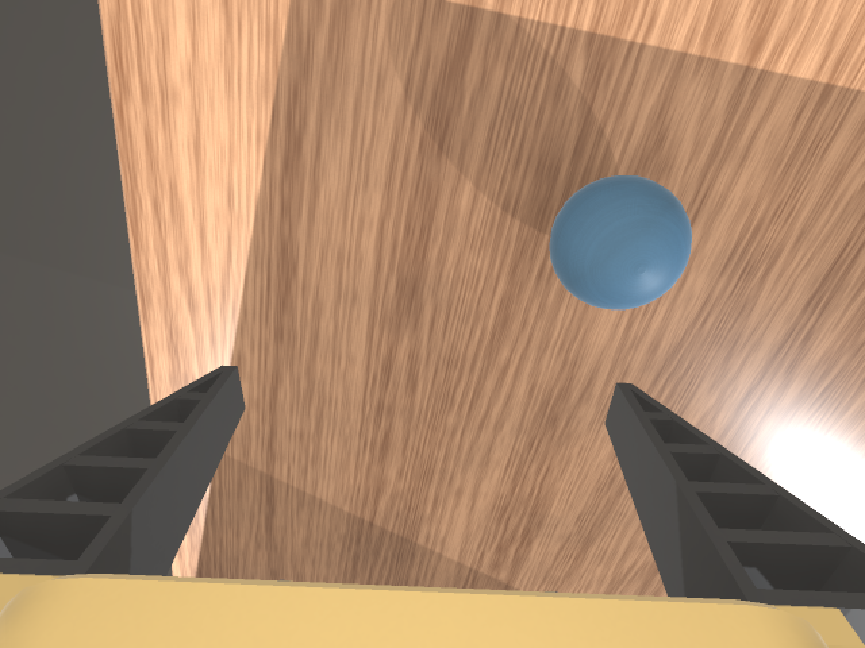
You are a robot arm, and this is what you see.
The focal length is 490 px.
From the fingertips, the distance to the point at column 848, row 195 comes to 9in.
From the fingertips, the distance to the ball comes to 4in.
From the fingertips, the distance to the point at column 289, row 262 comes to 6in.
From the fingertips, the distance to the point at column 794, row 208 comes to 8in.
